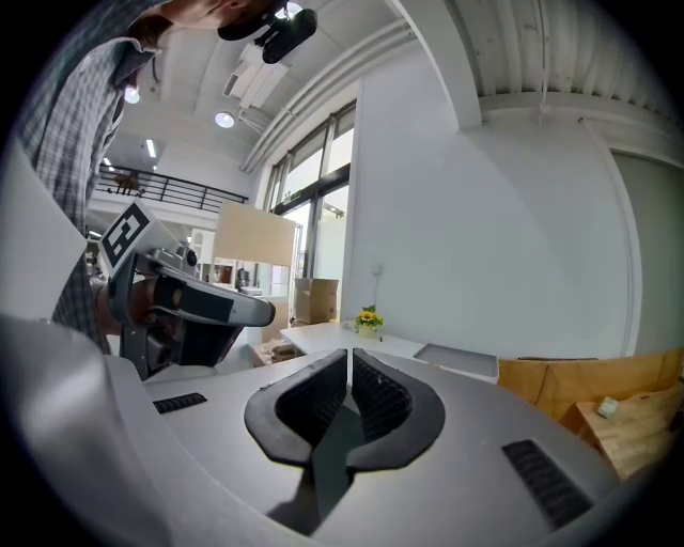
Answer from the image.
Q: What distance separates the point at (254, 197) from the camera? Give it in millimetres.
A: 4310 millimetres
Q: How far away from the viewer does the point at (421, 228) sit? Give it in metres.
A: 1.110 metres
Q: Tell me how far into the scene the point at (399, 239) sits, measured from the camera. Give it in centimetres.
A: 122.5 centimetres
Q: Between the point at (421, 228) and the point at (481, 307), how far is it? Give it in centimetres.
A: 67.6 centimetres
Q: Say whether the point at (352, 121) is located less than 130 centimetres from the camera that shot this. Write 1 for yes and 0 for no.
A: 0
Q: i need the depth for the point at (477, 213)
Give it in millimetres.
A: 856 millimetres
